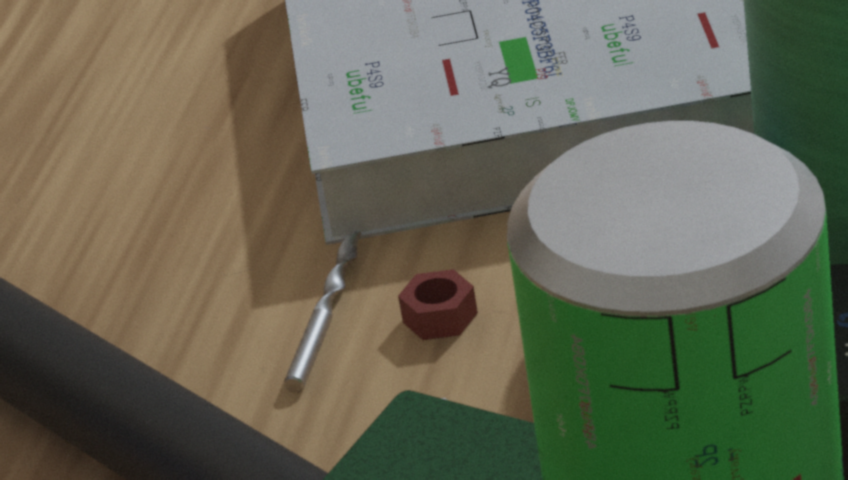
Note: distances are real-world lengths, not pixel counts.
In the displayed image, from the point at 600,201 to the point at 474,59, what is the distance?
261 mm

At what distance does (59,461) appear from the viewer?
0.626 meters

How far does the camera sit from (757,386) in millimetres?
437

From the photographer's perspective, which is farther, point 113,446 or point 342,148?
point 342,148

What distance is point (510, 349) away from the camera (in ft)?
2.089

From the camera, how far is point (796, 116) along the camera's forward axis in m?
0.593

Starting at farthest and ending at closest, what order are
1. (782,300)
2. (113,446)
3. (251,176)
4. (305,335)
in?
(251,176)
(305,335)
(113,446)
(782,300)

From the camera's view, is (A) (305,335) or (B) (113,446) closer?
(B) (113,446)

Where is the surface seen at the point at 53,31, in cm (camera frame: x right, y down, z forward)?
(-11.0, -6.2, 79.3)

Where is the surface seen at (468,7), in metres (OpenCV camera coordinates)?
(0.012, -0.063, 0.725)

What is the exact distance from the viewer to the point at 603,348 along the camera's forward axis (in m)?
0.433

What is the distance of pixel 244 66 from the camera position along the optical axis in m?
0.761

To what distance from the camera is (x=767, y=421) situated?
44.2 cm

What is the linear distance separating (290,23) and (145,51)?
6.3cm

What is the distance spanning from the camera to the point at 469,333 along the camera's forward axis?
2.113 feet

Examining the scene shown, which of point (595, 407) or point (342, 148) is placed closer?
point (595, 407)

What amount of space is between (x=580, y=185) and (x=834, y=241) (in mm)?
169

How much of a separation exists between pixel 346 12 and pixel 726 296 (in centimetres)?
32.2

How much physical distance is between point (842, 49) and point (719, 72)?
10.9cm

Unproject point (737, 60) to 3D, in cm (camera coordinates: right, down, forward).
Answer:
(8.0, -4.6, 68.4)

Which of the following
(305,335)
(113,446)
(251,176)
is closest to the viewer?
(113,446)

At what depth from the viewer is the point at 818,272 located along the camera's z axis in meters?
0.439

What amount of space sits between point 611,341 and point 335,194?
0.827 ft
